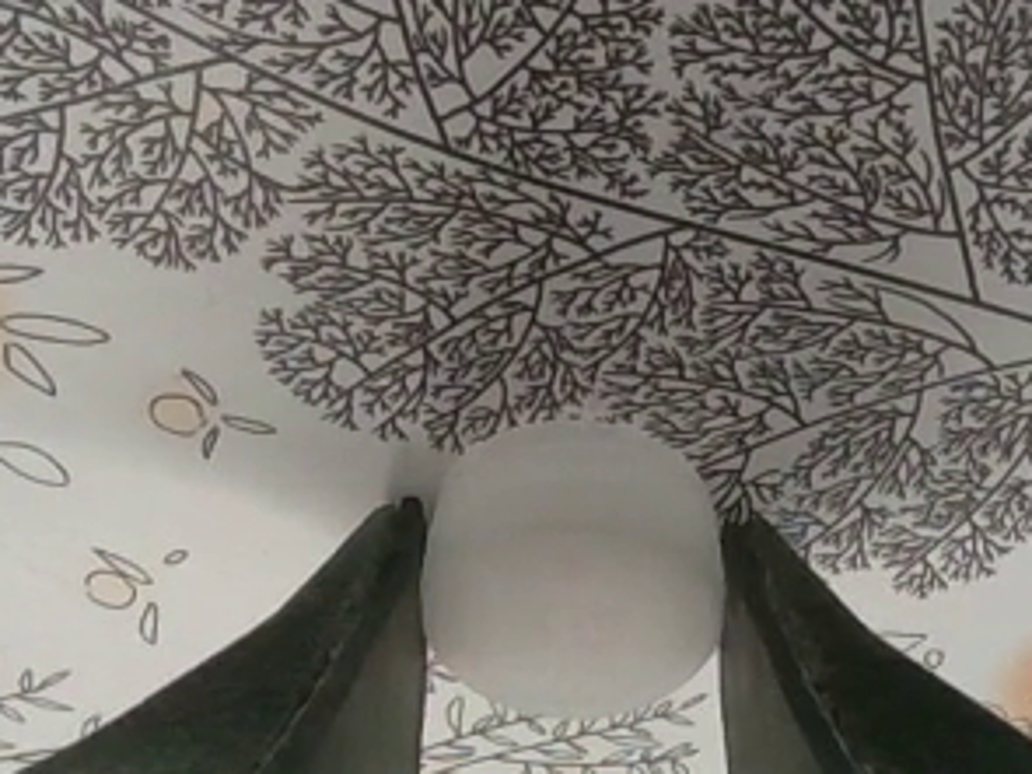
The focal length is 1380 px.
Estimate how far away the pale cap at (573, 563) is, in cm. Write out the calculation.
True span: about 3.0 cm
Edge pixels: (573, 422), (573, 716)
Span in the image = 716 - 422 = 294 px
Depth = focal length * true span / span in the image = 1380 * 3.0 / 294 = 14.1 cm
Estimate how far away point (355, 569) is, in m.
0.12
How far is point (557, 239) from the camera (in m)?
0.13
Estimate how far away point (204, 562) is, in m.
0.15
